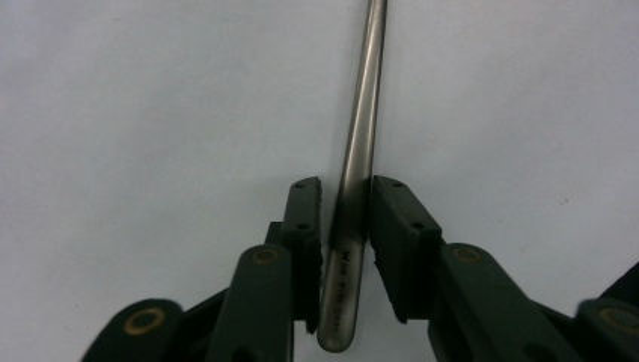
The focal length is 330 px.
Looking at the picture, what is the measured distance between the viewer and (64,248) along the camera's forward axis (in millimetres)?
109

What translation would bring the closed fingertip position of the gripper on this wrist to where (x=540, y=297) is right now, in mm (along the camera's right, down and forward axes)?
(69, 34, 1)

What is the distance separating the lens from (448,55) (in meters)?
0.103

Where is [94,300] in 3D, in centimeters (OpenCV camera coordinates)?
(-7.7, 4.1, 11.1)

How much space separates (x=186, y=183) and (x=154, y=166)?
11 mm

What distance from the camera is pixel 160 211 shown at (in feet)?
0.354

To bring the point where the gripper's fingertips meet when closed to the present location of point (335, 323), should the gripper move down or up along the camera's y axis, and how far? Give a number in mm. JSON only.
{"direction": "down", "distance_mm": 41}

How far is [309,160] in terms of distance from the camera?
10.7 centimetres

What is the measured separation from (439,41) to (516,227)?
6.7 cm

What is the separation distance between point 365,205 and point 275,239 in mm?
30

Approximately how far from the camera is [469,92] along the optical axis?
105 millimetres

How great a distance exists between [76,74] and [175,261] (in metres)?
0.067

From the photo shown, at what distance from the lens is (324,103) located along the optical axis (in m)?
0.104

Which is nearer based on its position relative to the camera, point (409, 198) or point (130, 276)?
point (409, 198)

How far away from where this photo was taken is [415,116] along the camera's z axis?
0.106 meters

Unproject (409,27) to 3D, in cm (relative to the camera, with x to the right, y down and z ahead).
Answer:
(2.8, -4.8, 10.2)

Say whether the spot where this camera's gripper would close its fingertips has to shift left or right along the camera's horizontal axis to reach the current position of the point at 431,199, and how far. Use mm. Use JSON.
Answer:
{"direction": "right", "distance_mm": 28}

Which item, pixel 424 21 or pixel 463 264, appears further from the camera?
pixel 424 21

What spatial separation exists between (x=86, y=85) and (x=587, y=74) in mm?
160

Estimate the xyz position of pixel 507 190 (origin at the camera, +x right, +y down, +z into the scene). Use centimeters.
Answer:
(6.3, 0.3, 10.9)

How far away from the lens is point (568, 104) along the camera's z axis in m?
0.106

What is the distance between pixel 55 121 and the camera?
0.341 ft

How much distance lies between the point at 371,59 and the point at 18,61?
11.0 centimetres

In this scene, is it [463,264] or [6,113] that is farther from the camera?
[6,113]

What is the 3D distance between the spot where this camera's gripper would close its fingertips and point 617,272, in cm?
9.8
